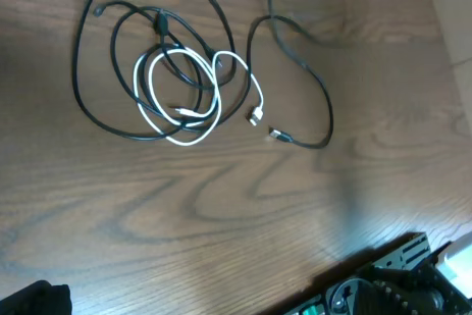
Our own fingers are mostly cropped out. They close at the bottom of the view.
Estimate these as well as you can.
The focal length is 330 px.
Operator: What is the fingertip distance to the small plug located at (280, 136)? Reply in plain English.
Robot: Something like 17.0 inches.
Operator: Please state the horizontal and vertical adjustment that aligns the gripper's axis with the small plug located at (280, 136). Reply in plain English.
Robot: Go 3.9 inches right and 3.3 inches down.
